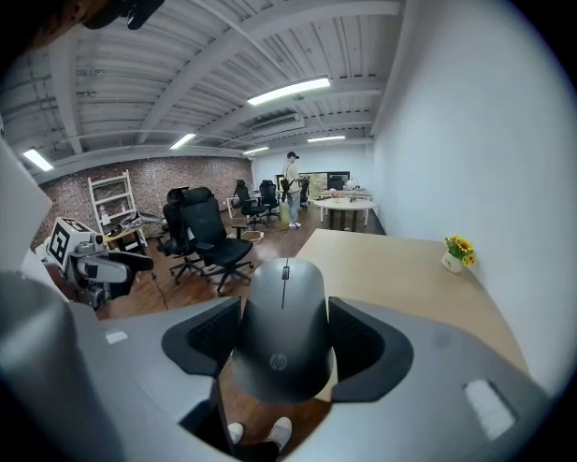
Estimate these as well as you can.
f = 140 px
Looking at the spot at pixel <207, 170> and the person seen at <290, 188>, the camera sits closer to the person seen at <290, 188>.
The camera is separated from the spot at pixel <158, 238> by 140 centimetres.
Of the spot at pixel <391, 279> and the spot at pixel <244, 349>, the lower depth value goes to the spot at pixel <244, 349>.
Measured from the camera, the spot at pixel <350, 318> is 7 centimetres away.
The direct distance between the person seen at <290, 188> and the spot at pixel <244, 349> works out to 346 centimetres.
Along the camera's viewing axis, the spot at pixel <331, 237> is 101 centimetres out.
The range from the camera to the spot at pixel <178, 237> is 154 centimetres.
